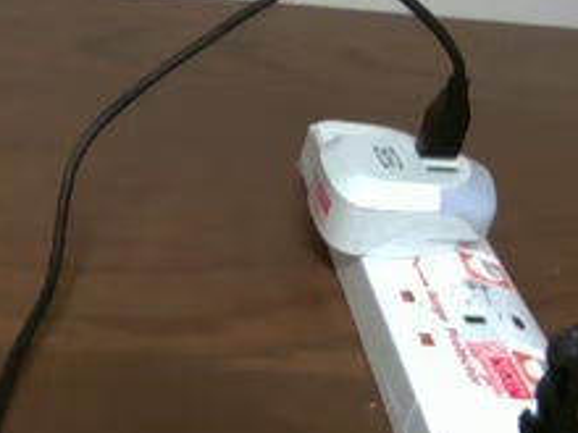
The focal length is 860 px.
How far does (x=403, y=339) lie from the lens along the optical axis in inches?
12.60

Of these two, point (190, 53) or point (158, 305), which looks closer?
point (158, 305)

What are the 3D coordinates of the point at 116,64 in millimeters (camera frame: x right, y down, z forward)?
(-100, -89, 489)

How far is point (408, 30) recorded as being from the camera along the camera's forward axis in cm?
60.0

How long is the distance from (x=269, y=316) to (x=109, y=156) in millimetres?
123

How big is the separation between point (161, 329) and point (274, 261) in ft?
0.22

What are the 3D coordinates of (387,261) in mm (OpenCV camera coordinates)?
(36, 16, 352)

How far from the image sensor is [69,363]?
1.011 ft

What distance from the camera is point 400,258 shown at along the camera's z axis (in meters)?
0.35

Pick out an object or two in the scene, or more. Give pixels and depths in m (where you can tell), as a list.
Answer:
- socket (453,350): 0.317 m
- charger cable (59,247)

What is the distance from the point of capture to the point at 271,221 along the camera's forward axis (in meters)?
0.40

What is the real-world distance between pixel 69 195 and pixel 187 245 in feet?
0.19

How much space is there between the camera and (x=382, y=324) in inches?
12.98

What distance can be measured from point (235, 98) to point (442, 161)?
0.15 metres

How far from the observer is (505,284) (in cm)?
35.1

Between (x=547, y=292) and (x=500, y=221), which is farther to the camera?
(x=500, y=221)

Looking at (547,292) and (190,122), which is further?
(190,122)

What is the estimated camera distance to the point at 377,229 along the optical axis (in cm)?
35.5
